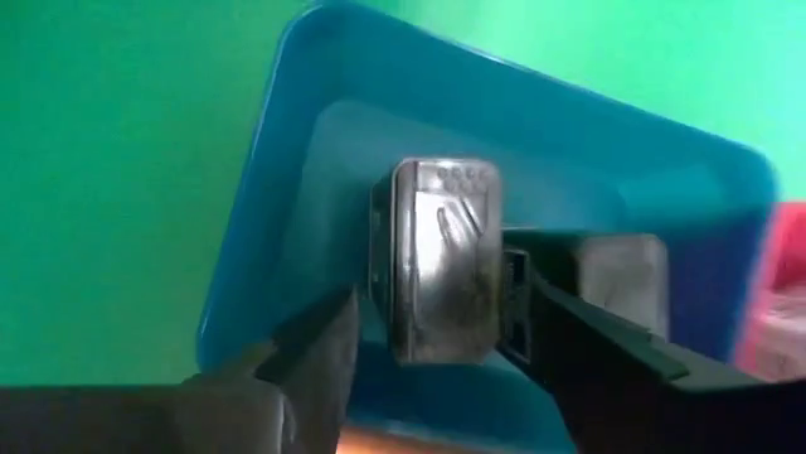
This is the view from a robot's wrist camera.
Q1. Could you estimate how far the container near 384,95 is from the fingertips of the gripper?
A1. 11.0 centimeters.

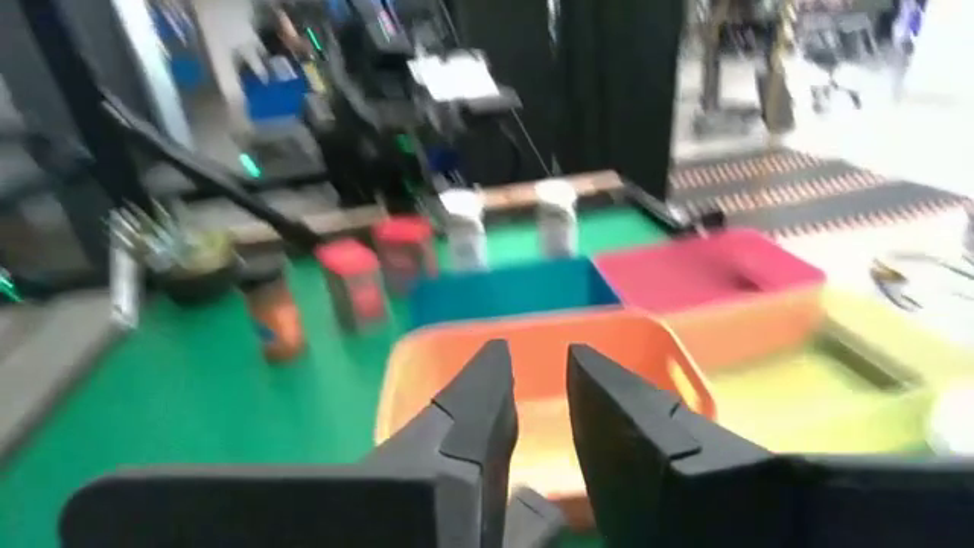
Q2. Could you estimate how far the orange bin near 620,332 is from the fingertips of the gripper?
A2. 29.6 centimeters.

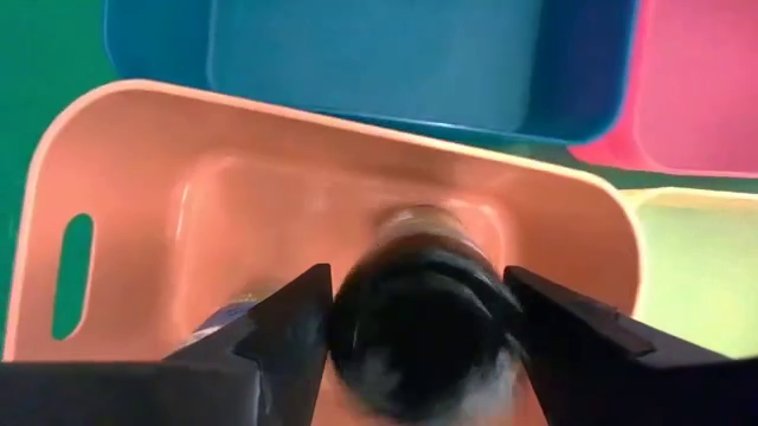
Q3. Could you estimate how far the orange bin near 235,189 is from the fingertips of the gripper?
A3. 12.9 centimeters.

